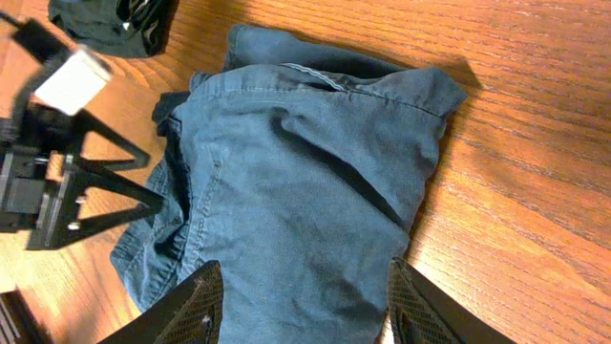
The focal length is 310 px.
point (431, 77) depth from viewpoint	7.0 inches
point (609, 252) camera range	6.3 inches
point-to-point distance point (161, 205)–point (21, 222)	3.5 inches
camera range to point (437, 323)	2.4 inches
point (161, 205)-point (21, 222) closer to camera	Point (21, 222)
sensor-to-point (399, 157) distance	7.3 inches
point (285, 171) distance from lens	8.2 inches
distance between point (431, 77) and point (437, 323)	5.9 inches
